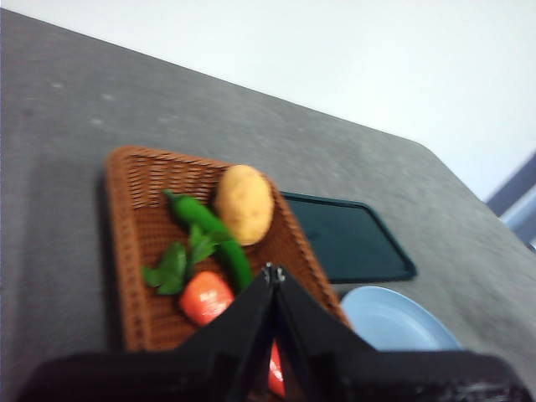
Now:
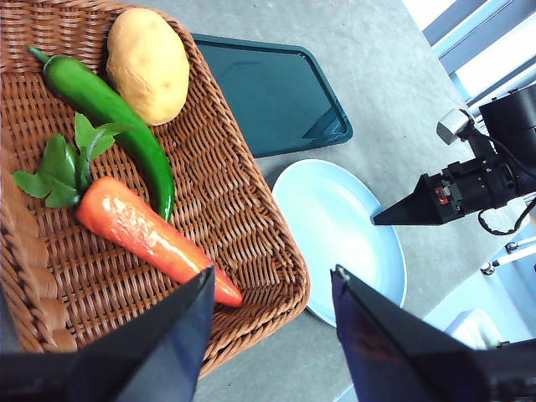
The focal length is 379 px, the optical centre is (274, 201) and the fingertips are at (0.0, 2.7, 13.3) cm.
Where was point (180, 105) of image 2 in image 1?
[264, 230]
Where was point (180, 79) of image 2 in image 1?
[265, 211]
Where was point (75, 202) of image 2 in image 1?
[179, 291]
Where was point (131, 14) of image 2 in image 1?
[236, 168]
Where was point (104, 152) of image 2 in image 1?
[205, 259]
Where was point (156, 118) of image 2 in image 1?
[245, 238]
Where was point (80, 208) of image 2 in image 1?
[182, 296]
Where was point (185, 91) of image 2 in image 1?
[268, 220]
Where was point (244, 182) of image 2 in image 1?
[314, 290]
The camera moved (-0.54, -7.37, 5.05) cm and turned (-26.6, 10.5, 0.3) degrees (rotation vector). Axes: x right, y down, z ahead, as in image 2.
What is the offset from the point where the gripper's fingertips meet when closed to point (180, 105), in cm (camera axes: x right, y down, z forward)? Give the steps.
In image 1: (264, 230)
Lens distortion: small
Without the rotation = (264, 230) rotated by (26.6, -10.5, -0.3) degrees = (188, 44)
Parallax in y = 44 - 105 = -61 px
Pixels from centre = 44 - 201 = -157 px
Depth = (focal length × move down - pixels from centre × move ahead) / parallax = (379 × (-7.37) - (-157) × 5.05) / (-61) = (-2793.23 - (-792.85)) / (-61) = -2000.38 / (-61) = 32.8 cm
Right of the camera = (x - centre x) × depth / focal length = (180 - 274) × 32.8 / 379 = -8.1 cm
Down from the camera = (y - centre y) × depth / focal length = (105 - 201) × 32.8 / 379 = -8.3 cm
From the fingertips = (right, down, depth) - fingertips = (-8.1, -8.3, 32.8) - (0.0, 2.7, 13.3) = (-8.1, -11.0, 19.5) cm
Between the fingers? no
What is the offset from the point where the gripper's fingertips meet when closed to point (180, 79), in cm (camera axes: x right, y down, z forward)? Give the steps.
In image 1: (265, 211)
Lens distortion: small
Without the rotation = (265, 211) rotated by (26.6, -10.5, -0.3) degrees = (188, 21)
Parallax in y = 21 - 79 = -58 px
Pixels from centre = 21 - 201 = -180 px
Depth = (focal length × move down - pixels from centre × move ahead) / parallax = (379 × (-7.37) - (-180) × 5.05) / (-58) = (-2793.23 - (-909)) / (-58) = -1884.23 / (-58) = 32.5 cm
Right of the camera = (x - centre x) × depth / focal length = (180 - 274) × 32.5 / 379 = -8.1 cm
Down from the camera = (y - centre y) × depth / focal length = (79 - 201) × 32.5 / 379 = -10.5 cm
From the fingertips = (right, down, depth) - fingertips = (-8.1, -10.5, 32.5) - (0.0, 2.7, 13.3) = (-8.1, -13.2, 19.2) cm
Between the fingers? no
